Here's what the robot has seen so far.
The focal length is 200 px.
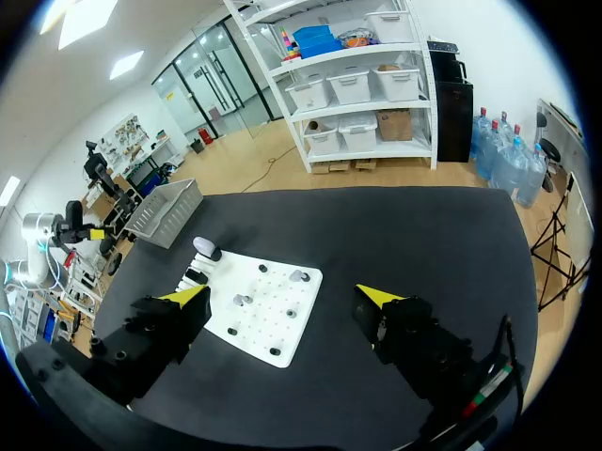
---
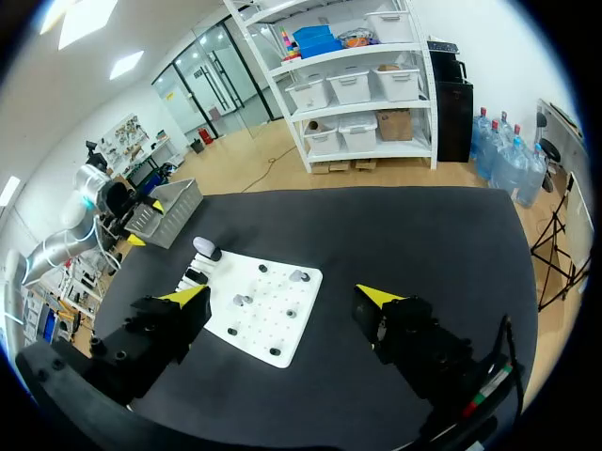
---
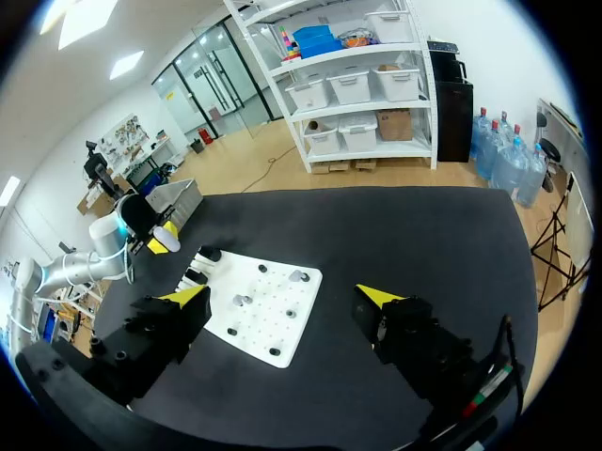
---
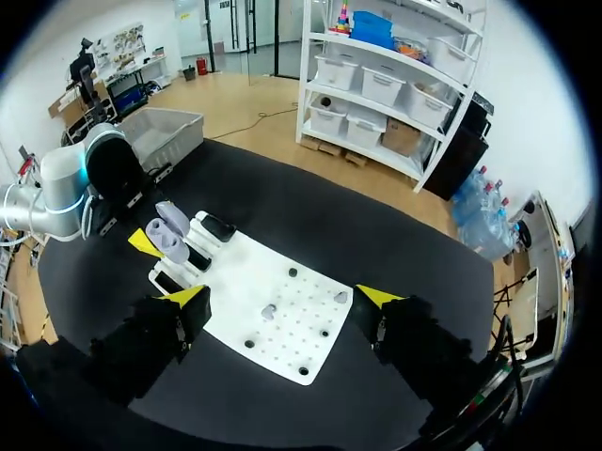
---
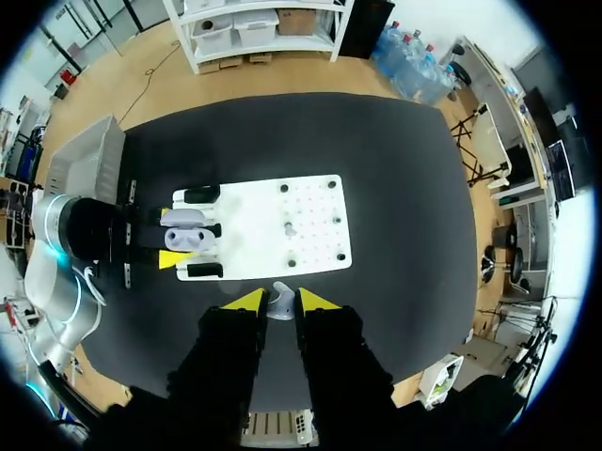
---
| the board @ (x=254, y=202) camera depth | 31.7 centimetres. |
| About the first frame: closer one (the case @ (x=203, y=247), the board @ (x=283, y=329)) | The board. |
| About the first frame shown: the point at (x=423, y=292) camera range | 21.2 centimetres. |
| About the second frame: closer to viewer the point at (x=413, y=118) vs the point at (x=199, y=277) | The point at (x=199, y=277). |
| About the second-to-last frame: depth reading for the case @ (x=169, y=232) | 16.0 centimetres. |
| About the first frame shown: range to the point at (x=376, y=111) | 131.2 centimetres. |
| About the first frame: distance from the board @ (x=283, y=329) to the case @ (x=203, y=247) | 21.6 centimetres. |
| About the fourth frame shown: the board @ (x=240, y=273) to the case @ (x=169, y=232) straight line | 14.3 centimetres. |
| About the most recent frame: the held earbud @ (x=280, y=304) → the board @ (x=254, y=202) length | 23.2 centimetres. |
